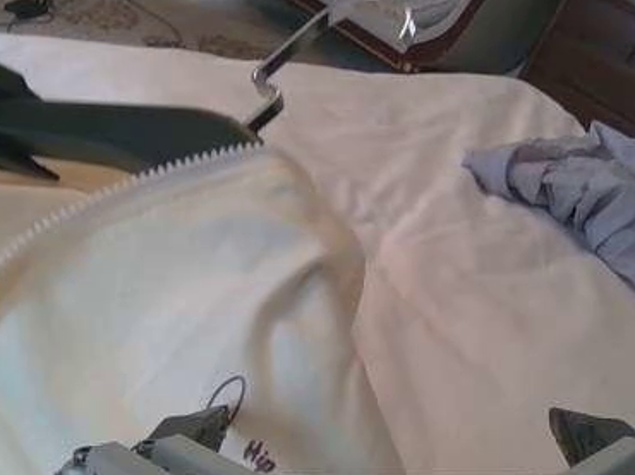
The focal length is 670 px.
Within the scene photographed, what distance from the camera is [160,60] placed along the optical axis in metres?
0.784

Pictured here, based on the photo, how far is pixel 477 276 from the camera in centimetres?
64.4

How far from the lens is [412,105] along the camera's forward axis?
3.504 feet

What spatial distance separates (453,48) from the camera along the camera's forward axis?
9.616 ft

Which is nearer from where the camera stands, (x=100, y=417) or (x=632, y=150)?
(x=100, y=417)

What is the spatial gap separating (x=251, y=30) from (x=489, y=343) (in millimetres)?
3131

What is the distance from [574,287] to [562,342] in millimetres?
142

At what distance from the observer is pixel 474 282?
2.070 ft

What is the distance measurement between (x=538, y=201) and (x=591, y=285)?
173mm

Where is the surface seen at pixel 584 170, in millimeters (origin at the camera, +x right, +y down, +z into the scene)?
(340, -85, 843)

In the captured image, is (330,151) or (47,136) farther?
(330,151)

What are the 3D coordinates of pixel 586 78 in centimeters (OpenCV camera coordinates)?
(112.5, -66.9, 277.8)

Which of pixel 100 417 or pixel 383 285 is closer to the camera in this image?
pixel 100 417

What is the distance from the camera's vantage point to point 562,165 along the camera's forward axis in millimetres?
856

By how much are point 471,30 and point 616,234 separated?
2.258m

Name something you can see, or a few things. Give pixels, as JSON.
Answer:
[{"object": "hanger", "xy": [108, 132]}]

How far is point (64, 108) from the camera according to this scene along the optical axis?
1.014ft

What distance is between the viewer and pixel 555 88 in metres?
2.860
